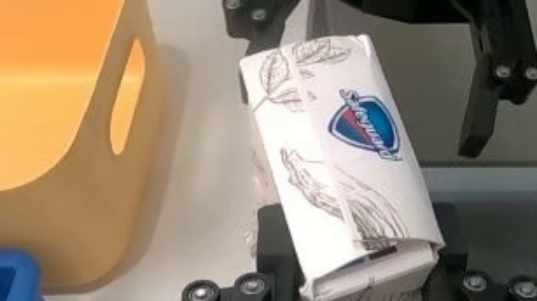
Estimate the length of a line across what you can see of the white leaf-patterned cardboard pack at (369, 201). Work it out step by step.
Real span: about 3.4 cm
Opposite edges: (286, 212), (426, 194)
Span in the image = sqrt((426 - 286)^2 + (212 - 194)^2) = 141 px
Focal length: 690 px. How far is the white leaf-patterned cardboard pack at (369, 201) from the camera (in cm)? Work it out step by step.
Depth = focal length * real span / span in the image = 690 * 3.4 / 141 = 16.6 cm
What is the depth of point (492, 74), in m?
0.228
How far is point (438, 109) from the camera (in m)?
1.210
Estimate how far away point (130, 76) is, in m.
0.453
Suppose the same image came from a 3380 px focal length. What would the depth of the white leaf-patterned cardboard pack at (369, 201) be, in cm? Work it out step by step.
Depth = focal length * real span / span in the image = 3380 * 3.4 / 141 = 81.5 cm
